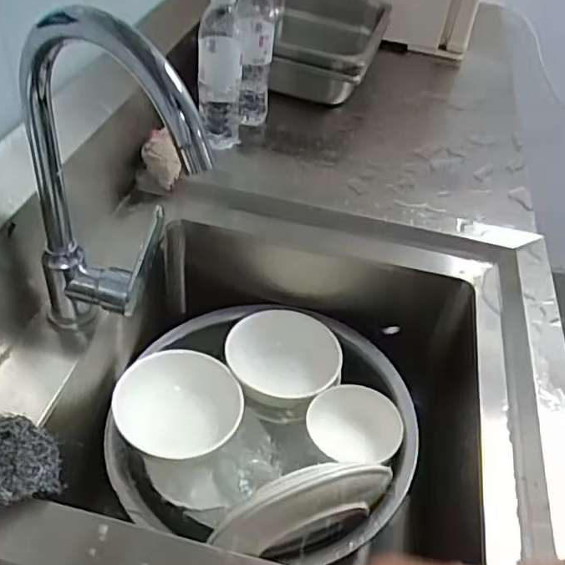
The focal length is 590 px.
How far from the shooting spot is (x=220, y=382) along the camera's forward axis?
72.3 cm

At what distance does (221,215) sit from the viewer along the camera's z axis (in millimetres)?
776

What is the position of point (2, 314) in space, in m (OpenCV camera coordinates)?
(-0.298, 0.034, 0.618)

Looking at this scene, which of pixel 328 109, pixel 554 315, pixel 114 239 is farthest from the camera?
pixel 328 109

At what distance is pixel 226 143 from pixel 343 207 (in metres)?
0.215

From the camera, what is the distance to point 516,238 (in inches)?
31.37

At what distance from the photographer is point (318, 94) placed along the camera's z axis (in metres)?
1.009

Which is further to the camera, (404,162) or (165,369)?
(404,162)

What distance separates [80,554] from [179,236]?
424 mm

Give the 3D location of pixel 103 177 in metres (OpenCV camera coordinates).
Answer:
(-0.241, -0.141, 0.782)

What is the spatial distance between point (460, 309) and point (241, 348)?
298mm

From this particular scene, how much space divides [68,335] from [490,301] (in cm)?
49.3

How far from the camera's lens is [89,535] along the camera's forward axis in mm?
454

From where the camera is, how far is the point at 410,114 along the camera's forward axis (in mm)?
1057

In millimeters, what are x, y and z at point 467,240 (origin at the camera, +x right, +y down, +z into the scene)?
(246, -56, 783)

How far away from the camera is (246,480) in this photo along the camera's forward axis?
25.58 inches

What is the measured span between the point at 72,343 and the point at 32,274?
9.0 centimetres

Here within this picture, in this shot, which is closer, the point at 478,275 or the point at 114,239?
the point at 478,275

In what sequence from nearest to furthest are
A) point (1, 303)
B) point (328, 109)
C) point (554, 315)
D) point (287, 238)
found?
point (1, 303)
point (554, 315)
point (287, 238)
point (328, 109)

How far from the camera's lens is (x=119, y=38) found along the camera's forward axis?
1.201ft

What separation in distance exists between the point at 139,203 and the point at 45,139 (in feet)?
1.015

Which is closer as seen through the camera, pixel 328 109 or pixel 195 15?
pixel 195 15

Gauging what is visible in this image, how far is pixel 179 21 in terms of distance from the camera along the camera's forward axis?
804mm
